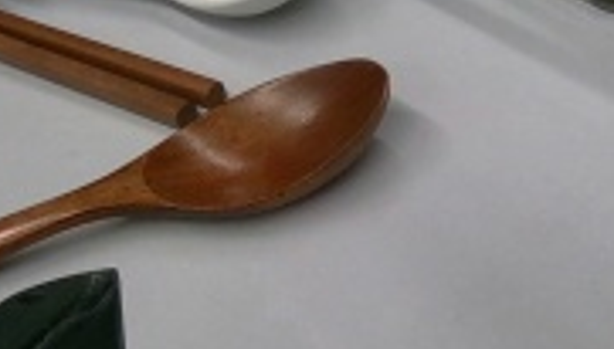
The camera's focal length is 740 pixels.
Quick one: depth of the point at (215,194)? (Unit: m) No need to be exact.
Approximately 0.18 meters.
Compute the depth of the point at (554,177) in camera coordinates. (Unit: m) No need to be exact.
Approximately 0.18 meters.
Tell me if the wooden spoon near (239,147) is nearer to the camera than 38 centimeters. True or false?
True.
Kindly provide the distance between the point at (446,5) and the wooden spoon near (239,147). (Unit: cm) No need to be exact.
Approximately 9 centimeters.
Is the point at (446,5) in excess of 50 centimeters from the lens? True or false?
False.
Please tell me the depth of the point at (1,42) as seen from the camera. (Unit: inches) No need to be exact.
Approximately 10 inches.
